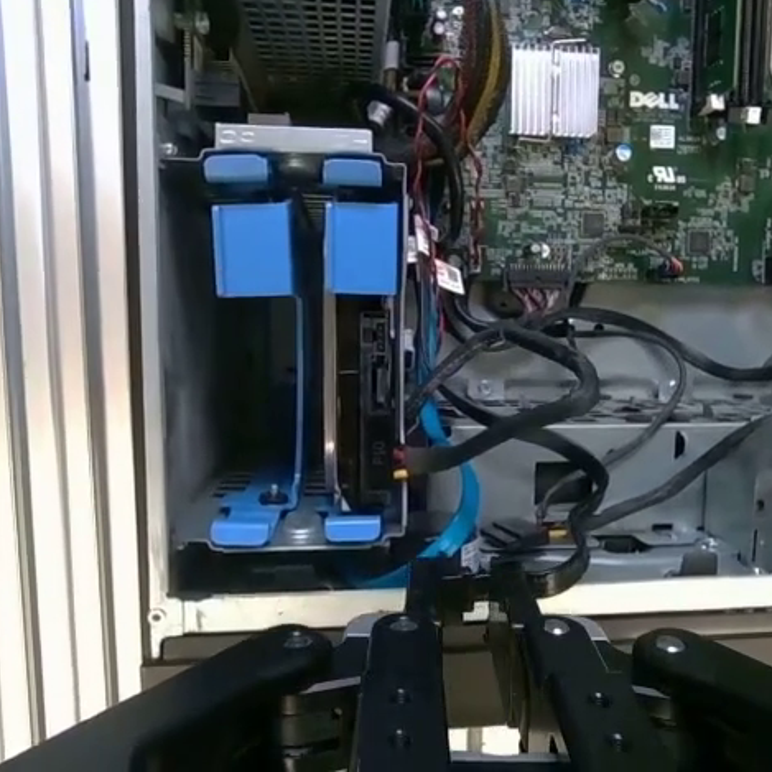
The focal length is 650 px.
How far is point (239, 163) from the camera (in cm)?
17.8
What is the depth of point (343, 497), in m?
0.199
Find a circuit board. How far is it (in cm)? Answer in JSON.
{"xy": [736, 195], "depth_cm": 33.8}
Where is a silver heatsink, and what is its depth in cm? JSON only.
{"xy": [553, 97], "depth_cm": 31.6}
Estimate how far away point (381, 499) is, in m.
0.198
